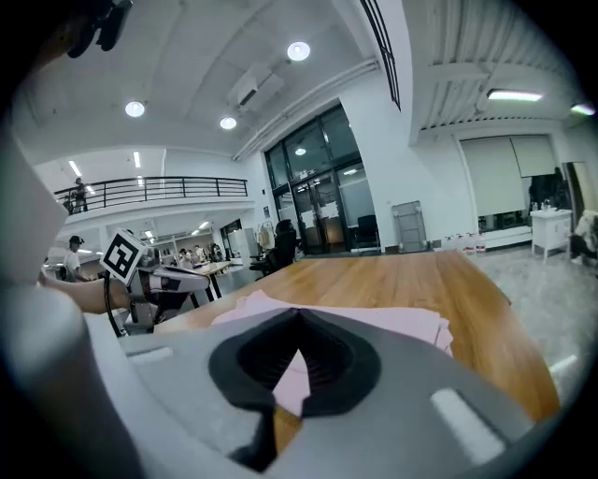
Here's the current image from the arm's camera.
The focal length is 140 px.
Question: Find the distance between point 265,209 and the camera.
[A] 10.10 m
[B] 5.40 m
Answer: B

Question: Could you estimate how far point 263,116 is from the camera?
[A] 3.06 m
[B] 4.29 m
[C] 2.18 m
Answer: B

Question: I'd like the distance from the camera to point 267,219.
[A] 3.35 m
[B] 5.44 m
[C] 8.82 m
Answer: B

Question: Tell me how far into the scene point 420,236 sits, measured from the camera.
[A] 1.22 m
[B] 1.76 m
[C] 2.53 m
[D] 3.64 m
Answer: C

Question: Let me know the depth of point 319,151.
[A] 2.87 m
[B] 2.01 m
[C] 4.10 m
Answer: C

